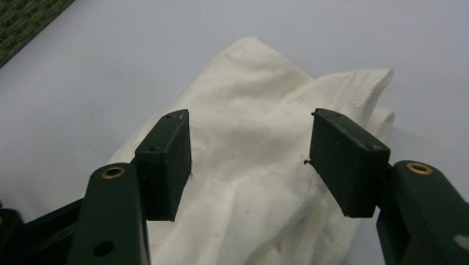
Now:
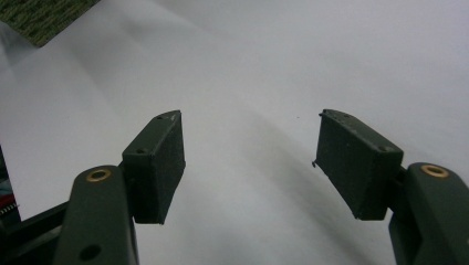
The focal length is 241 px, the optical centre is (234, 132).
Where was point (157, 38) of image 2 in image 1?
[17, 152]
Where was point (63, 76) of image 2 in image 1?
out of view
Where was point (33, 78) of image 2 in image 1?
out of view
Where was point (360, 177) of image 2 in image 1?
on the gripper
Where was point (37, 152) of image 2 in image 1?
out of view
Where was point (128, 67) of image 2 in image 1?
out of view
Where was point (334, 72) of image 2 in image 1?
hidden
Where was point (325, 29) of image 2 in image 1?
hidden
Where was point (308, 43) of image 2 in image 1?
hidden
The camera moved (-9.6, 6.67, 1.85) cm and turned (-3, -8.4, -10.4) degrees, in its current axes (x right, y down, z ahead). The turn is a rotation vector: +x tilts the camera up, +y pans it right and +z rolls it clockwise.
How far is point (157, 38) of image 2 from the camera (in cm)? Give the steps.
Match in image 1: (17, 152)
Lens distortion: small
Corrected for the turn = (17, 152) rotated by (3, 8.4, 10.4) degrees = (75, 106)
Disparity in x = 75 - 157 = -82 px
Pixels from centre = 75 - 234 = -159 px
Depth = (focal length * move right - pixels from centre * move ahead) / disparity = (241 * (-9.6) - (-159) * 1.85) / (-82) = (-2313.6 - (-294.15)) / (-82) = -2019.45 / (-82) = 24.6 cm
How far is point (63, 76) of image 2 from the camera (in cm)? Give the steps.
Match in image 1: out of view, so can't triangulate
Estimated depth ≈ 25.9 cm
